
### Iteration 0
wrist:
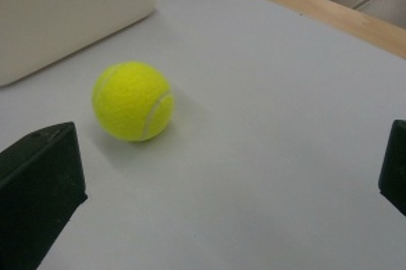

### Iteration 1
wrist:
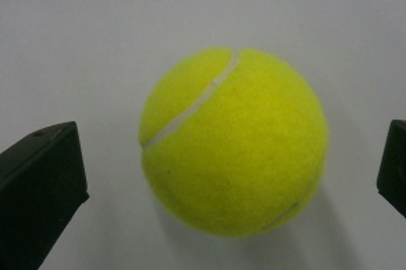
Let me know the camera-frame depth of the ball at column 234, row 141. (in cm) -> 8.0 cm.
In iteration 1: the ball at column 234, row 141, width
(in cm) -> 5.9 cm.
